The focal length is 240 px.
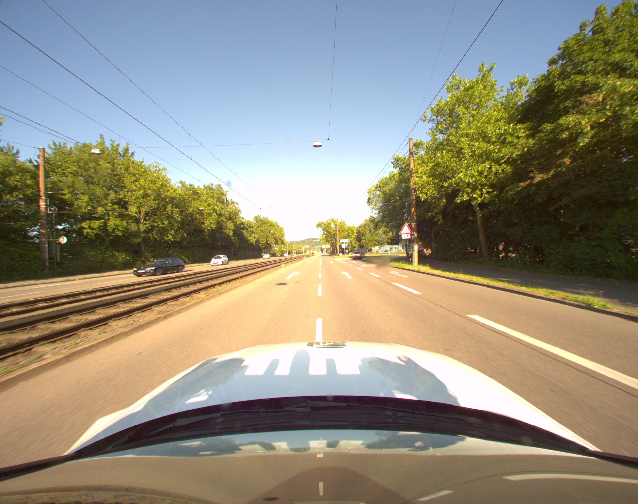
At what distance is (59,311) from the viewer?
6186 millimetres

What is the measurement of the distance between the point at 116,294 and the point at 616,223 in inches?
774

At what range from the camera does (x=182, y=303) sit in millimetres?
6993

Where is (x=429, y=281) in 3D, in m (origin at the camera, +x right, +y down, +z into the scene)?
(5.25, 1.51, 11.85)

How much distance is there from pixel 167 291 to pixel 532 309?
1209 cm

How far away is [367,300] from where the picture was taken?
24.3ft

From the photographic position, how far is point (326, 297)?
320 inches

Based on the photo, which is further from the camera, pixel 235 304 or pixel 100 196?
pixel 100 196

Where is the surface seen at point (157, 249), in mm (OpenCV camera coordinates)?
(-25842, -102, 37230)

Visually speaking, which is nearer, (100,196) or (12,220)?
(12,220)

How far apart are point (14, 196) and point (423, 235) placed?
45280mm

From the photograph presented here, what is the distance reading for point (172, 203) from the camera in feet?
121

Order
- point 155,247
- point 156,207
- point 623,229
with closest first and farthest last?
point 623,229 < point 156,207 < point 155,247

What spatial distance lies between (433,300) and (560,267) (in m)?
10.1

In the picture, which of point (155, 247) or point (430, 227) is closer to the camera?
point (430, 227)

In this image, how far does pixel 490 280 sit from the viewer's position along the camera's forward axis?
35.4ft

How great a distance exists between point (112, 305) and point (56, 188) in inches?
1218

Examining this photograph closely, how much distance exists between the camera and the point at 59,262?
22.7 m

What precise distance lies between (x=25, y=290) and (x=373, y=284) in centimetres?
1955

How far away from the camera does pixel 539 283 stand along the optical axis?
9795mm

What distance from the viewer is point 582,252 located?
35.2 feet

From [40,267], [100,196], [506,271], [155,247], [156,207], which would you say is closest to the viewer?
[506,271]

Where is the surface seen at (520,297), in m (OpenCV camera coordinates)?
(6.17, 1.45, 7.48)
